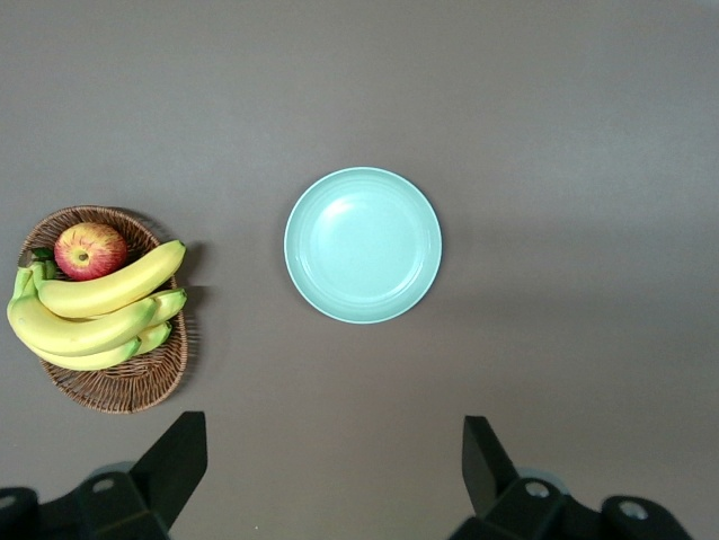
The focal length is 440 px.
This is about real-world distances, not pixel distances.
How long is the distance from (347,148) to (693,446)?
0.643 m

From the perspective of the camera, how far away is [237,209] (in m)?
0.572

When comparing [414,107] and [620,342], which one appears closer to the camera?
[414,107]

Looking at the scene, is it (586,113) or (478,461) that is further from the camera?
(586,113)

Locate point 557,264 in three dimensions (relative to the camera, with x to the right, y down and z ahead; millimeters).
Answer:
(262, -7, 575)

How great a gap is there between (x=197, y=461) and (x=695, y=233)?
2.163 feet

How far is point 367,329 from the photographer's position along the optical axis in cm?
59.6

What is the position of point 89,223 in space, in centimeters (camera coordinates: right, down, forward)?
(-32.3, -5.5, 52.2)

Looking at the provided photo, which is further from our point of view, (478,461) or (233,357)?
(233,357)

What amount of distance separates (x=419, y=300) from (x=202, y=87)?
1.274ft

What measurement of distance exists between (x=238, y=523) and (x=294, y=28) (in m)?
0.696

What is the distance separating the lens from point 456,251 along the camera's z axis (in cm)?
57.5

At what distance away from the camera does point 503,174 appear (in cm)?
55.7

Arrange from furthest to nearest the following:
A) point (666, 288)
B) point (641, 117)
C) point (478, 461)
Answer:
point (666, 288) > point (641, 117) > point (478, 461)

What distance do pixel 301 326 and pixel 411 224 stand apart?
0.663ft

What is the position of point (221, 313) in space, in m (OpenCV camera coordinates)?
(-0.189, 0.060, 0.597)

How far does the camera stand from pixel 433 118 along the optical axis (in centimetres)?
54.7

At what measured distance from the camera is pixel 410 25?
1.736 feet

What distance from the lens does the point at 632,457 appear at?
618 mm

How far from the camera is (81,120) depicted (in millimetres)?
556

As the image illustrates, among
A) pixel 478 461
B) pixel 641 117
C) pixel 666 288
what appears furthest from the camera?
pixel 666 288

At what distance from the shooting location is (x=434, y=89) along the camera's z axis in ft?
1.776

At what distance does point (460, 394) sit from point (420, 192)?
0.284m
